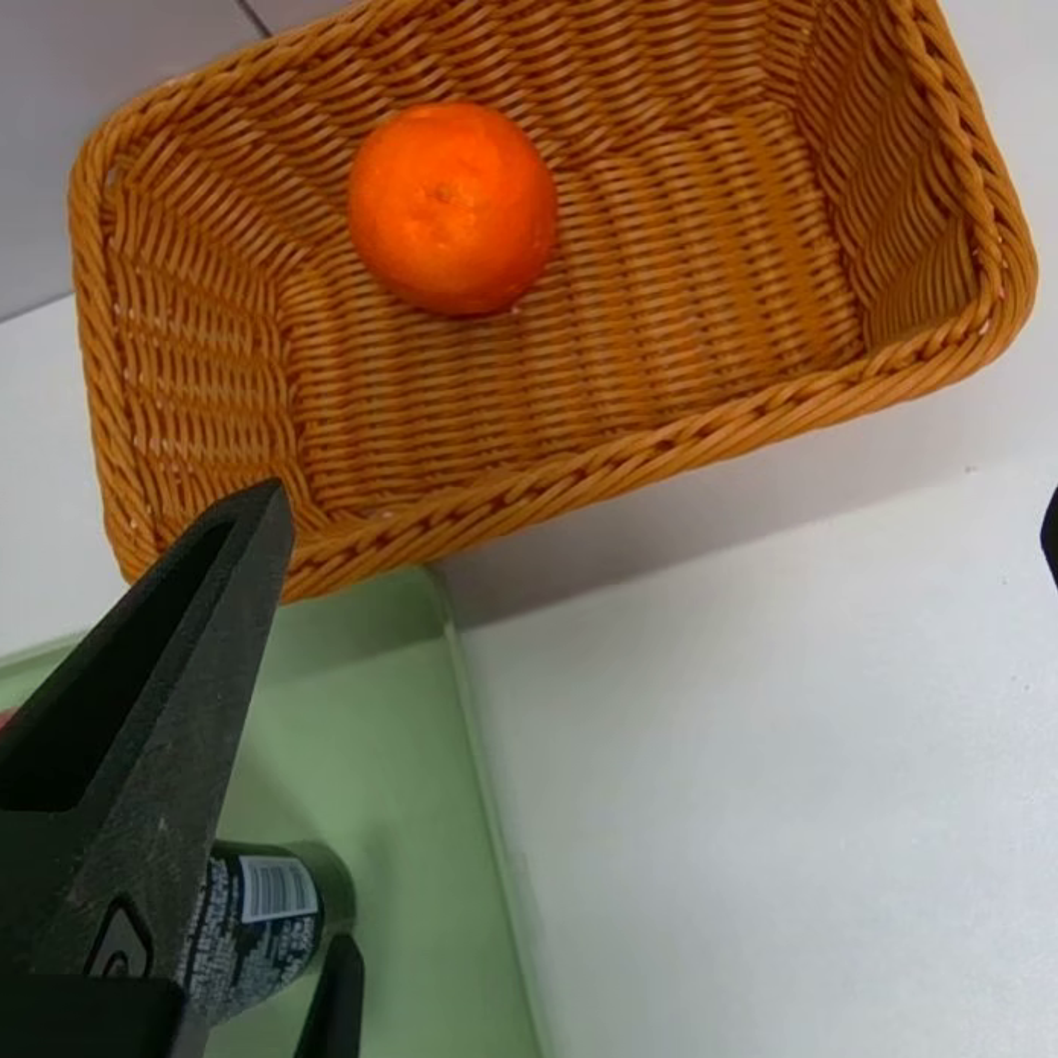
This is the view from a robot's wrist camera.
the orange, width
I need it in cm. Reply in plain English.
That'd be about 7.1 cm.
what depth is the orange at
I need it in cm. Reply in plain English.
I'd say 32.2 cm.
